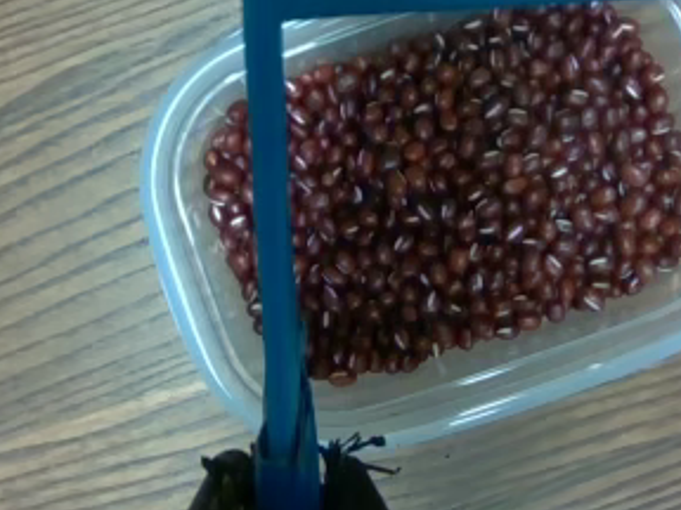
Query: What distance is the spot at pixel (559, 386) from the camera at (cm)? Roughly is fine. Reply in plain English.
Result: Seen from the camera, the spot at pixel (559, 386) lies at a depth of 20 centimetres.
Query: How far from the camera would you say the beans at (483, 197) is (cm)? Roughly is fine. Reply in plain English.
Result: From the lens, the beans at (483, 197) is about 22 centimetres away.
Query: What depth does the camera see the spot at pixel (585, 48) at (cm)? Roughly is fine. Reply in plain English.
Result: Measured from the camera, the spot at pixel (585, 48) is 22 centimetres away.
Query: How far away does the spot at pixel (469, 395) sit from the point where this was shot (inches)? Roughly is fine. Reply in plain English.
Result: From the viewpoint of this photo, the spot at pixel (469, 395) is 8 inches away.
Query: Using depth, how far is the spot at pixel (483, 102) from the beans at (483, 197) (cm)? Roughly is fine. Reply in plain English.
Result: The spot at pixel (483, 102) and the beans at (483, 197) sit about 3 centimetres from each other.
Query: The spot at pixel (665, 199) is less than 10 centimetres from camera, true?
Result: no
